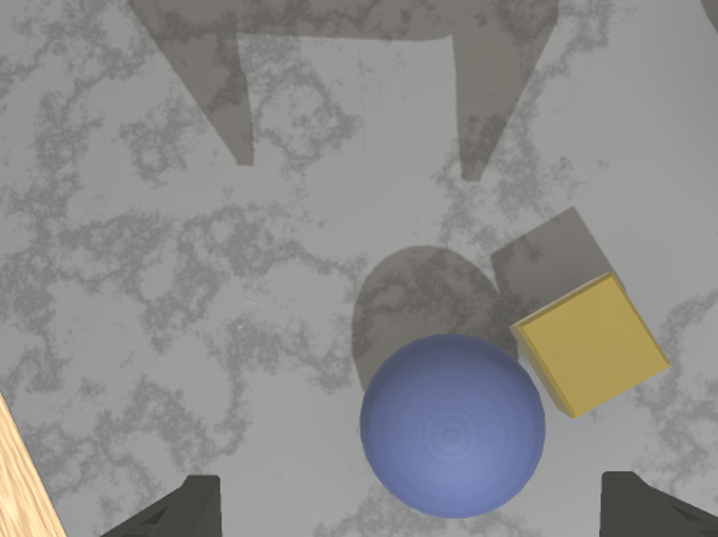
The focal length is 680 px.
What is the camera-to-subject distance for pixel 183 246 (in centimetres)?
25.8

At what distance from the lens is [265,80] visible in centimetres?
26.1

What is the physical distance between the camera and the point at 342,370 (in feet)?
0.805

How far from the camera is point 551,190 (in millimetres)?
242

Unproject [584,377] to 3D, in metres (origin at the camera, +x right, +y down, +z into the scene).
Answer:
(0.067, 0.033, 0.203)

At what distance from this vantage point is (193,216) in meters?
0.259

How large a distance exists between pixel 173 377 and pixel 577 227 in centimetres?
15.7

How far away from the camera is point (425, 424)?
0.606 feet

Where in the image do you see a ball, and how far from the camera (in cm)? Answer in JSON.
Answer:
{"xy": [452, 426], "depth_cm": 18.3}

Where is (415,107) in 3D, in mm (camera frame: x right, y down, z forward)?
(20, -58, 252)

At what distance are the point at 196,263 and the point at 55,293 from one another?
0.059m

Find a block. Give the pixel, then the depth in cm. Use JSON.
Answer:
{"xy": [589, 346], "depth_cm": 20.4}

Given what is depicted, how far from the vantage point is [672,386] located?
0.230 meters

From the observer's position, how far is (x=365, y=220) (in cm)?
25.0

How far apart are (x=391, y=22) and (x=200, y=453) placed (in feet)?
0.573
